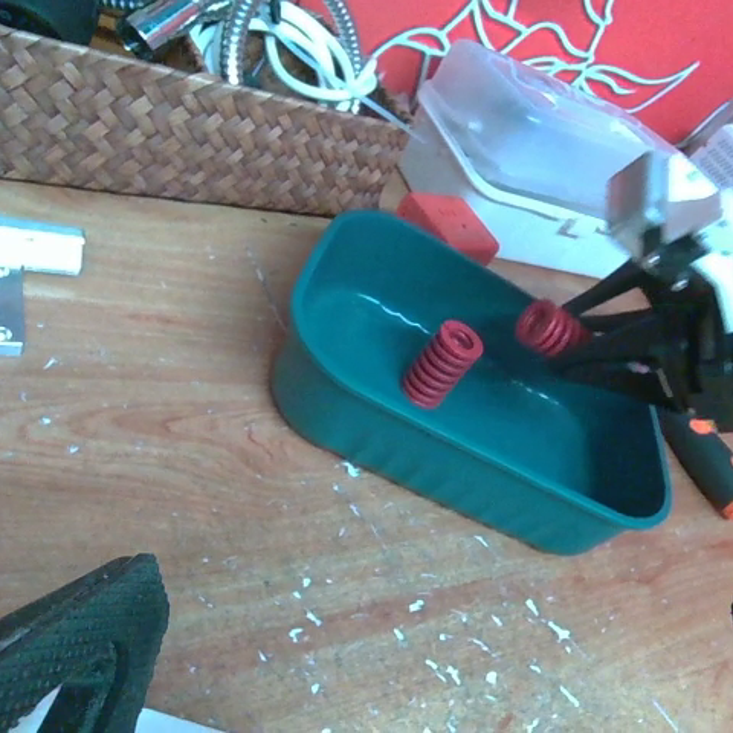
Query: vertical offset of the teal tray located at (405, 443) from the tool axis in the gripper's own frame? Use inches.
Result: down: 3.4in
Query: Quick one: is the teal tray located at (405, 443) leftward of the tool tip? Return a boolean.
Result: true
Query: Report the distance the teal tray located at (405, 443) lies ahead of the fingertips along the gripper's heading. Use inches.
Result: approx. 7.1in
